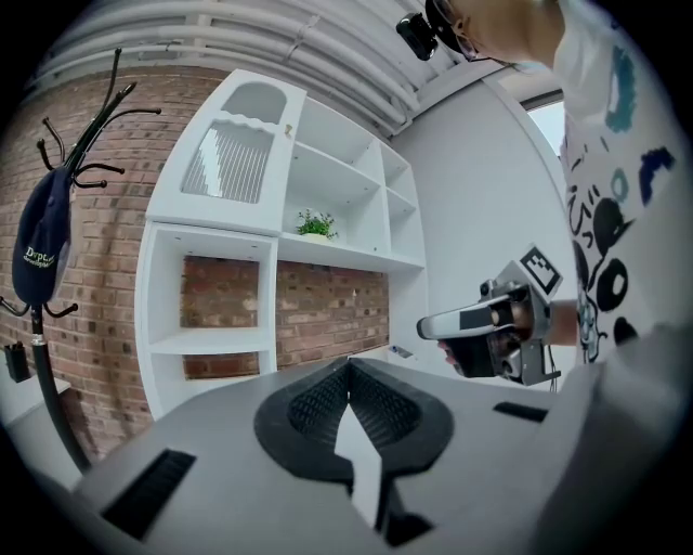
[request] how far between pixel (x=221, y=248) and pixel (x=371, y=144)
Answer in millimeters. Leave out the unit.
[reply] 838
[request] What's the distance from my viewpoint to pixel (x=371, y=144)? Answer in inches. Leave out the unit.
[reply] 27.9
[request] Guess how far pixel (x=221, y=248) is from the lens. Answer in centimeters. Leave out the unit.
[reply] 37.3
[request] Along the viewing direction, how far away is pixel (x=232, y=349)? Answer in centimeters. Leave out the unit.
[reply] 28.8
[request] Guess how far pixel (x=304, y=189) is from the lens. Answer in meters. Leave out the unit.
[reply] 0.653
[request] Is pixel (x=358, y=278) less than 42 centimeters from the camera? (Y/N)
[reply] N
